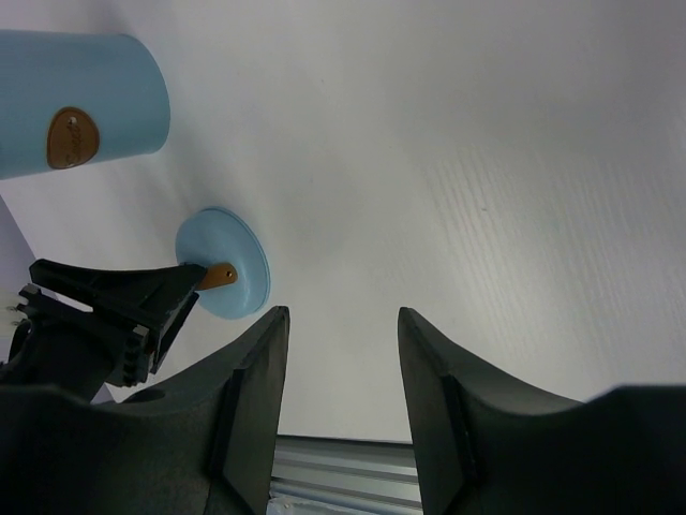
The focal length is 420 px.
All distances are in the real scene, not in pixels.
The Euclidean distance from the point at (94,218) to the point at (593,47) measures 0.549 metres.
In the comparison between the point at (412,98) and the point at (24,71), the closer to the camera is the point at (412,98).
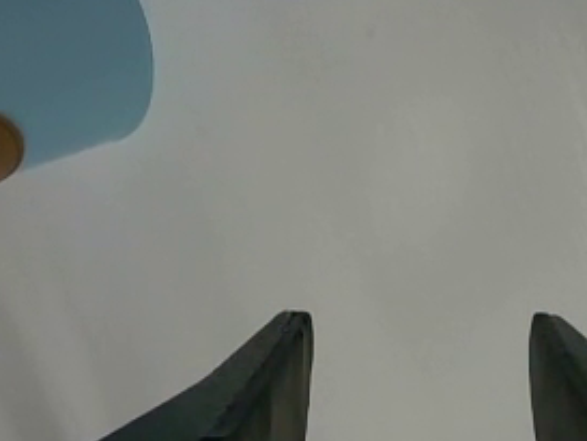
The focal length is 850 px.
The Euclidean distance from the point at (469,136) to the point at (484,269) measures 0.052 metres.
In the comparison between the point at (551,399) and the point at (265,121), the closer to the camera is the point at (551,399).
